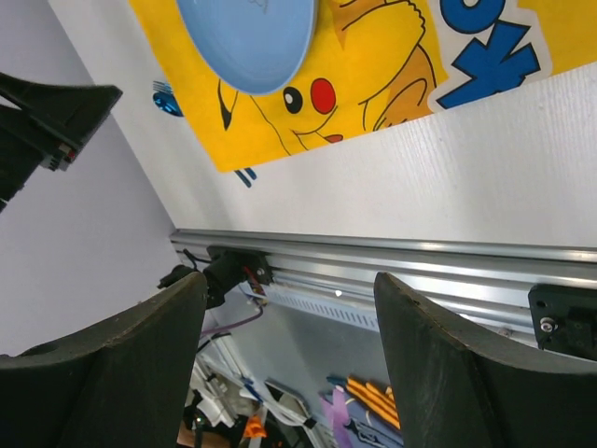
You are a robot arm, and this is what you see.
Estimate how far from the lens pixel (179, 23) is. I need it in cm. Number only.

45.8

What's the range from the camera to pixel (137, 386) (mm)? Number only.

83

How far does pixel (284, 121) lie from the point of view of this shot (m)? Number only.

0.426

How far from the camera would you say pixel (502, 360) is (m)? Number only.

0.065

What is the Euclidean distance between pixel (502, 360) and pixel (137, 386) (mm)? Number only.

77

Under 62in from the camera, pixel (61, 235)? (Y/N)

Y

